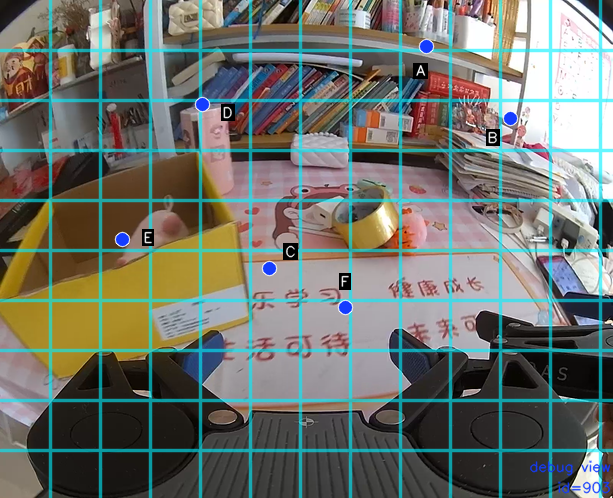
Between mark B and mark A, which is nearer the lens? mark A
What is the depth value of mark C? 345 millimetres
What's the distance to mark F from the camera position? 301 millimetres
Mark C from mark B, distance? 833 millimetres
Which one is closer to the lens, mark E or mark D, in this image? mark E
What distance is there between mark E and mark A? 733 millimetres
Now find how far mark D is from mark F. 628 millimetres
